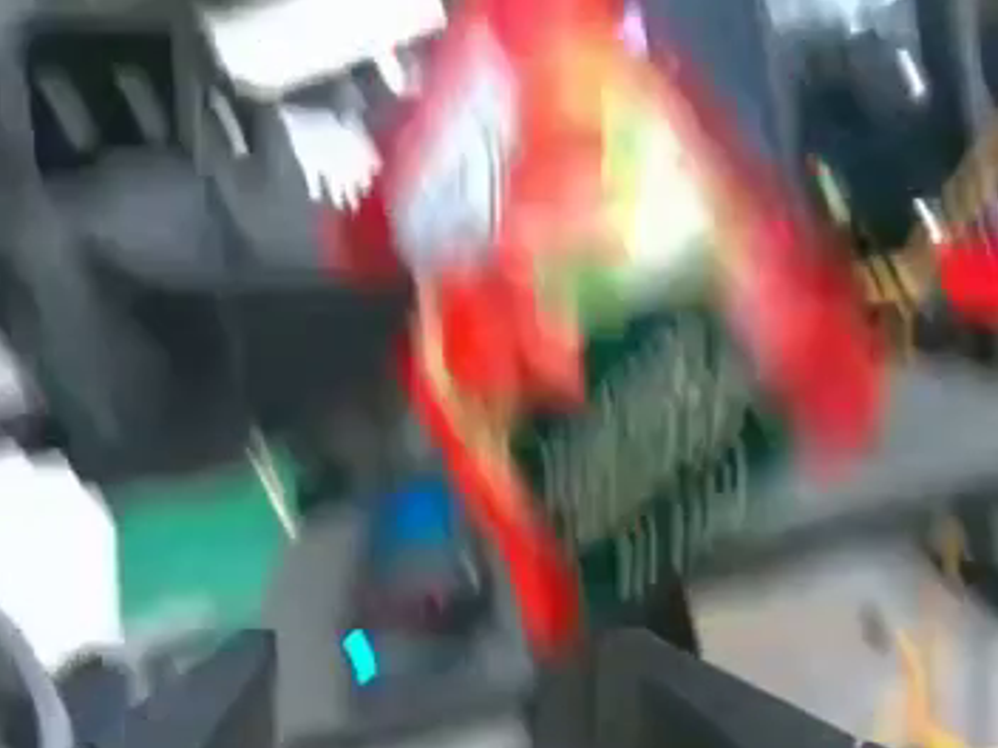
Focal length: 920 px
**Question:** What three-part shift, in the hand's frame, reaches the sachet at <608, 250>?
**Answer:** right 17 millimeters; up 46 millimeters; forward 15 millimeters

